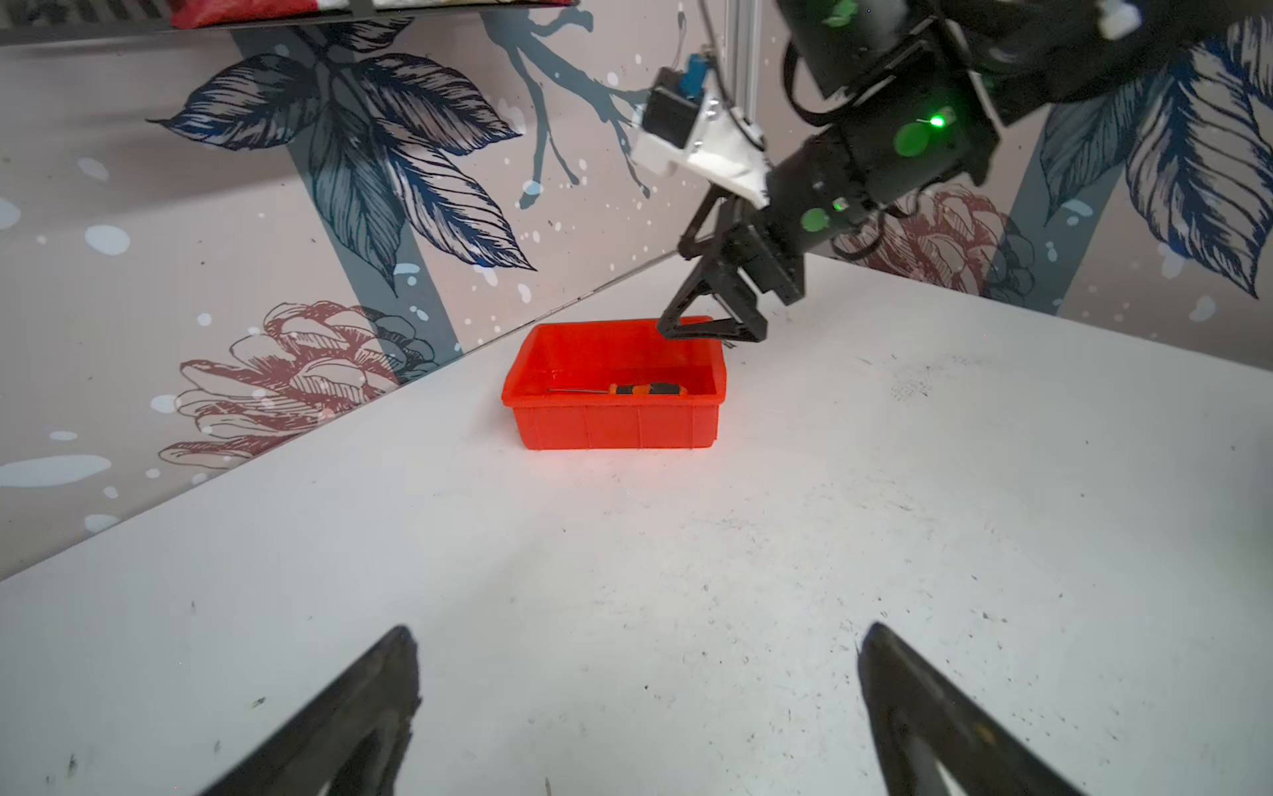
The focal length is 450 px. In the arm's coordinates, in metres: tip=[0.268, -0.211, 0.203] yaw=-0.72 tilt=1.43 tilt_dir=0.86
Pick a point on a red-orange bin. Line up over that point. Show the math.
Red-orange bin: pixel (599, 355)
Spot straight below the gripper: below the image
Offset right in the image ~ -0.046 m
Offset up in the image ~ 0.384 m
Image right, in the arm's axes = (cos(yaw), sin(yaw)) = (cos(-0.72), sin(-0.72)) = (0.752, -0.659)
Image up, in the arm's axes = (-sin(yaw), cos(yaw)) = (0.659, 0.752)
Move = offset right * image right + offset up * image up = -0.046 * (0.752, -0.659) + 0.384 * (0.659, 0.752) = (0.218, 0.319) m
New position = tip + move = (0.268, -0.211) + (0.218, 0.319) = (0.486, 0.108) m
Length of the move = sqrt(0.218**2 + 0.319**2) = 0.386 m
Lined up to begin with (within 0.02 m)? 0.386 >= 0.02, so no
